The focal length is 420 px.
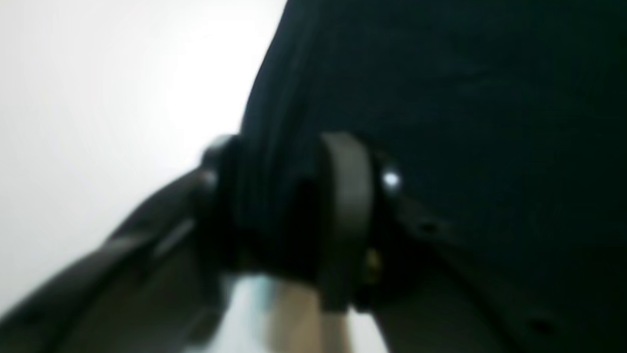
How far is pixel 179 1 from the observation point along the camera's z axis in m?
0.13

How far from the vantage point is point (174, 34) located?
0.13m

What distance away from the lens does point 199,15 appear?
0.13m

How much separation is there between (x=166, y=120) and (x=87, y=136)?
22 millimetres

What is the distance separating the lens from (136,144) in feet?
0.38

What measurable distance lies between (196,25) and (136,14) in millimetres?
19

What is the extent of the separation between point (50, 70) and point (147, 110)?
3.0 centimetres

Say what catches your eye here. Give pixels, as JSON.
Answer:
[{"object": "T-shirt", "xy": [515, 100]}]

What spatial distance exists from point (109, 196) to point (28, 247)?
2.3cm

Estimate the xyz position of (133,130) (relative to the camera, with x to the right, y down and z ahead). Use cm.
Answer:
(-5.1, -1.3, 11.5)

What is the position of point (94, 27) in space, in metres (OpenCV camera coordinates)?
(-0.066, -0.045, 0.122)

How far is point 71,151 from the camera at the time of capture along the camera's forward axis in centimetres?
10.9

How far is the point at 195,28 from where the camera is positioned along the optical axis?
0.426ft

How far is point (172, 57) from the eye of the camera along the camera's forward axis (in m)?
0.12

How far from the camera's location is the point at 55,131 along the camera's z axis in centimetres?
11.0
